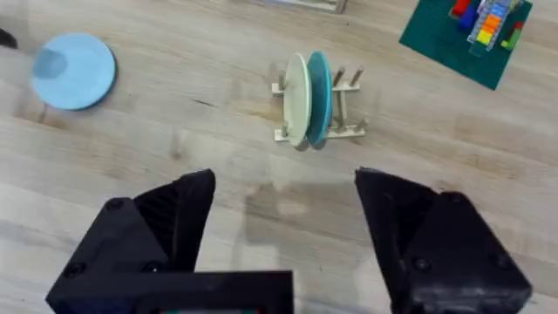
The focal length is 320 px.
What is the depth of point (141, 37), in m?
0.471
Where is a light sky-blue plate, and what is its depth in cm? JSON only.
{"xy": [74, 65], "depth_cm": 45.5}
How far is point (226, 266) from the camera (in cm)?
42.7
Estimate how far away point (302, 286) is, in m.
0.426
